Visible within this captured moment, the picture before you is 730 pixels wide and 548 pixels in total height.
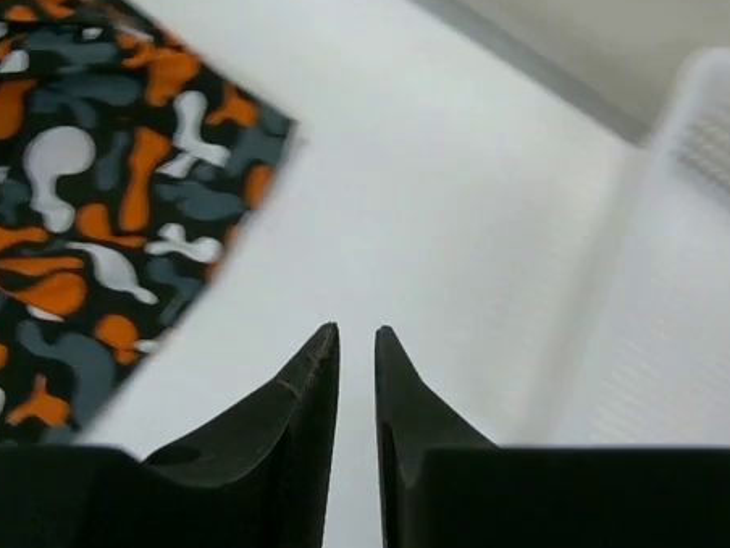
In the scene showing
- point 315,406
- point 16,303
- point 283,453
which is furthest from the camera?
point 16,303

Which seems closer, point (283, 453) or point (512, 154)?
point (283, 453)

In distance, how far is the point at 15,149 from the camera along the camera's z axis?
14.43 inches

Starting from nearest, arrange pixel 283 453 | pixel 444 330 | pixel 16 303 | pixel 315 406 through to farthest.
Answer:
pixel 283 453, pixel 315 406, pixel 16 303, pixel 444 330

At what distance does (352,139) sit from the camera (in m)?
0.451

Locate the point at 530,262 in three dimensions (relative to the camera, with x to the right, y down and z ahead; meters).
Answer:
(0.125, -0.009, 0.475)

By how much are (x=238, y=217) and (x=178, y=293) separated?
0.062m

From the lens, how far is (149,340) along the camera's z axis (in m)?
0.382

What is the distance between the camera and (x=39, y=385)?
347 mm

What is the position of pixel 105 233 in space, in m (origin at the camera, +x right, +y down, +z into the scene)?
(-0.154, -0.024, 0.379)

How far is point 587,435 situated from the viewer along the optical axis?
46.3 cm

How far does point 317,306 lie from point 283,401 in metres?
0.327

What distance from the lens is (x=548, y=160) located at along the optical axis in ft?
1.625

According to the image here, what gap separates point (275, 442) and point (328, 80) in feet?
1.330

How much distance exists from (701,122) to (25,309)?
0.475 metres

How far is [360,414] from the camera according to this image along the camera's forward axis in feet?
1.380

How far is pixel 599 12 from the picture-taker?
449 mm

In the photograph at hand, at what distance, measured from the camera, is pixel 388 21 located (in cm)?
47.5

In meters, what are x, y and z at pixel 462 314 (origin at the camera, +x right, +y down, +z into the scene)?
(0.070, 0.029, 0.452)

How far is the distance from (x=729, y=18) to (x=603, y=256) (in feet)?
0.610

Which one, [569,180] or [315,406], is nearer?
[315,406]

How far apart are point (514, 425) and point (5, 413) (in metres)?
0.318
